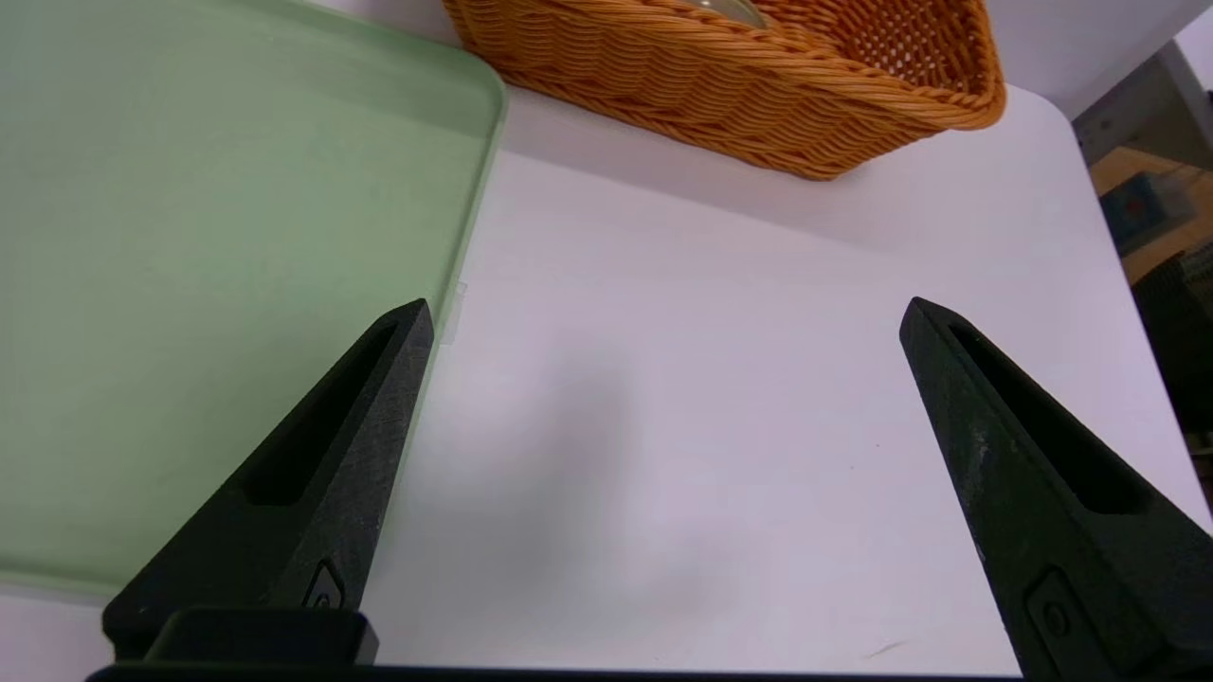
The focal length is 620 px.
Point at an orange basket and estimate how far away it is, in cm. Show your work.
Position in the image: (739, 86)
Edge pixels: (530, 90), (1006, 90)
Size in the image = 1006 - 530 = 476 px
Physical size ≈ 23.6 cm
Depth = focal length · physical size / size in the image = 620 · 23.6 / 476 = 30.7 cm
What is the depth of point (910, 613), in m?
0.249
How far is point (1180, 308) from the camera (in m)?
1.197
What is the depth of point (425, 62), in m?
0.314
